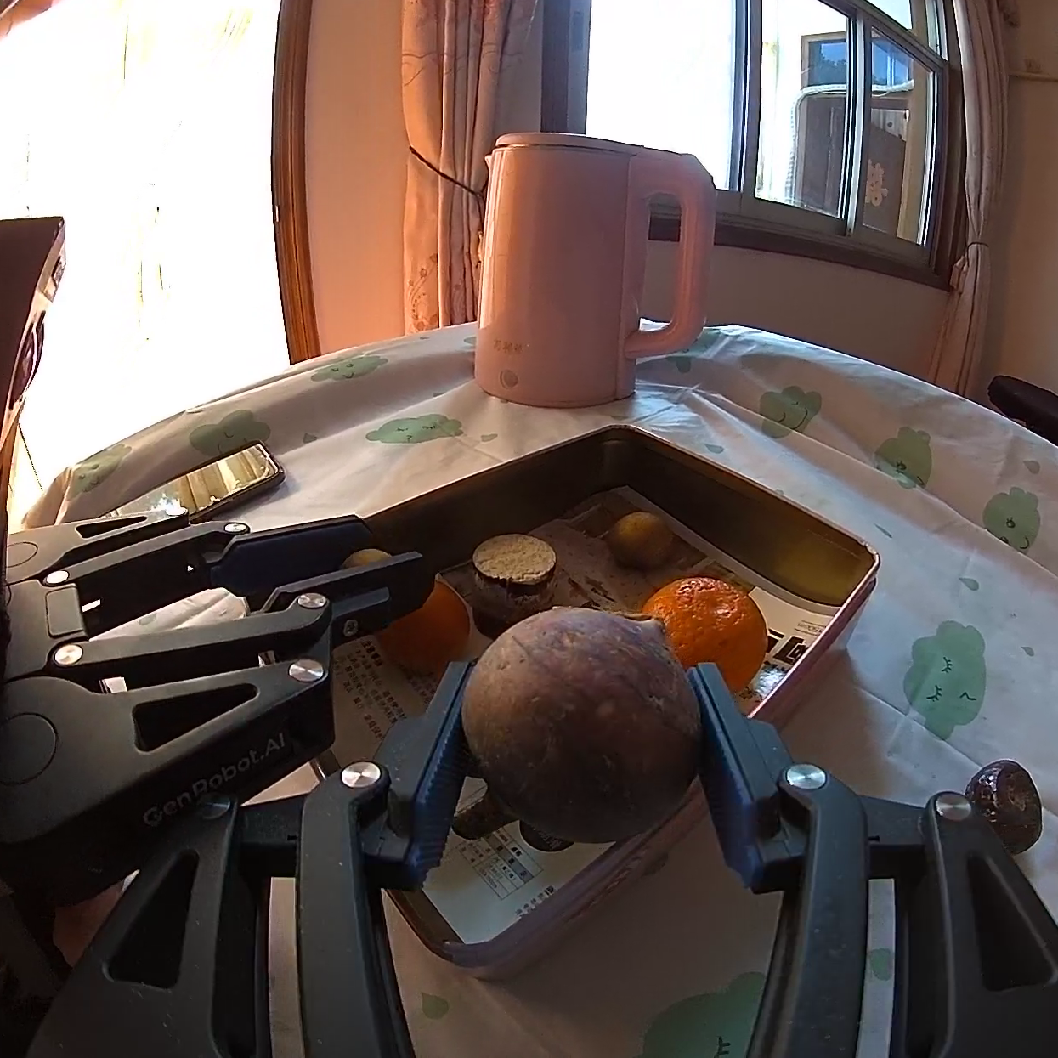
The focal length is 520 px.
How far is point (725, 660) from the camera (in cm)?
16.0
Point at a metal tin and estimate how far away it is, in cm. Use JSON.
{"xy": [850, 608], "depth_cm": 15.8}
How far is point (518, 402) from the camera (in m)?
0.400
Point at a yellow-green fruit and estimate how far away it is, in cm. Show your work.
Location: (639, 539)
Opposite edges: (622, 517), (659, 566)
Apparent size = sqrt((659 - 622)^2 + (566 - 517)^2) = 61 px
Actual size ≈ 2.7 cm
Distance from the camera = focal length * actual size / apparent size = 520 * 2.7 / 61 = 23.0 cm
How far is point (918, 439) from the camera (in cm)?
31.1
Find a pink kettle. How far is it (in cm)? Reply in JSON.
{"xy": [586, 268], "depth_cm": 34.6}
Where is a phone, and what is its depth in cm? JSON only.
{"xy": [225, 481], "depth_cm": 28.7}
